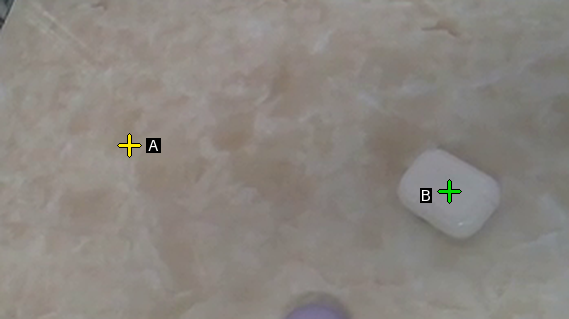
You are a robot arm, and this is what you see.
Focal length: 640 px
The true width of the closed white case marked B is 5.8 cm.
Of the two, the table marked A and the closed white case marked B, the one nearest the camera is the closed white case.
